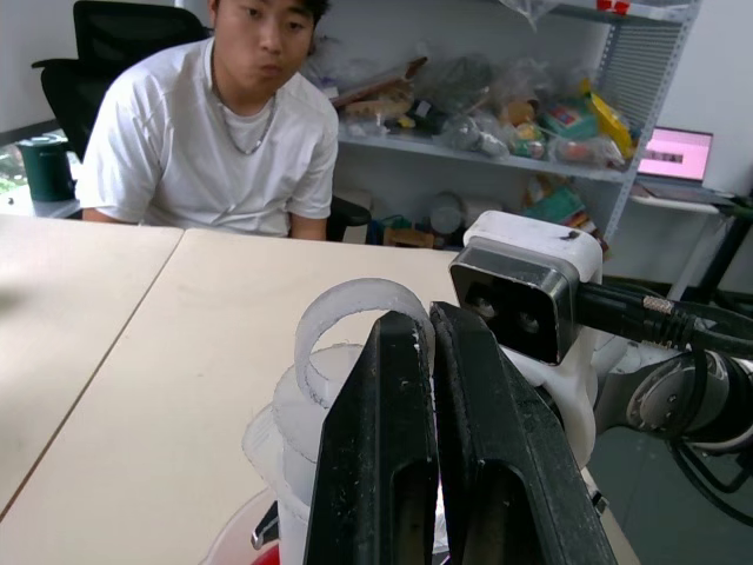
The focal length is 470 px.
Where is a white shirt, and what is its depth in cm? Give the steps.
Pixel: (162, 164)
Edge pixels: (97, 123), (336, 149)
Size in pixels = sqrt((336 - 97)^2 + (149 - 123)^2) = 240 px
Real size: about 41.7 cm
Depth = focal length * real size / size in pixels = 470 * 41.7 / 240 = 81.7 cm
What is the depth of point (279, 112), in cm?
82.3
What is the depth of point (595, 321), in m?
0.14
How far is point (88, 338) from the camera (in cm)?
40.0
